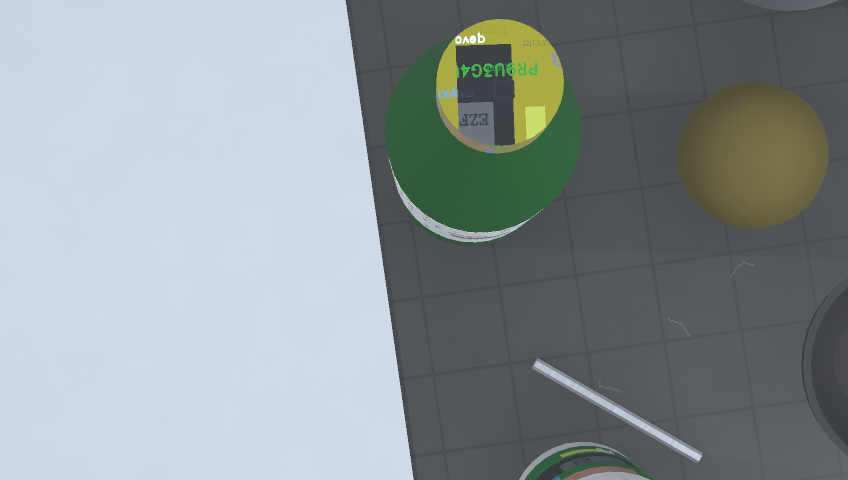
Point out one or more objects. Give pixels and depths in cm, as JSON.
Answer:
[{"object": "ball", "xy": [752, 155], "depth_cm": 49.0}]

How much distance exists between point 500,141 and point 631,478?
0.537ft

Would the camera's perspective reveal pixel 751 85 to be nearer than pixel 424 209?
No

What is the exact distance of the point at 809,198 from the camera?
505 millimetres

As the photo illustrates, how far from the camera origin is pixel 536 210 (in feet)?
1.330

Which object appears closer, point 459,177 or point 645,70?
point 459,177

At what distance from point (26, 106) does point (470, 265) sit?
3.241 ft

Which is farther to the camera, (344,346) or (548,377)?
(344,346)

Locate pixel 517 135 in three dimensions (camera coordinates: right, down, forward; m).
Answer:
(0.022, -0.025, 0.315)

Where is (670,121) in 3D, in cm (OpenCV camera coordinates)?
(10.0, -4.8, 54.7)

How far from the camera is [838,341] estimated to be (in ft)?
1.770

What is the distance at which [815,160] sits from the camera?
1.629ft

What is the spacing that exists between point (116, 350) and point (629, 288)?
3.141ft

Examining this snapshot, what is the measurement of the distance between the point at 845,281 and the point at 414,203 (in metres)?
0.189

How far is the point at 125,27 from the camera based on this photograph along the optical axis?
142.1 centimetres

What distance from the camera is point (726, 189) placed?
19.60 inches

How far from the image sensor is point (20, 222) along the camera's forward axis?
4.633ft

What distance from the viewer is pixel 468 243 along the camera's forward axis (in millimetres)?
522
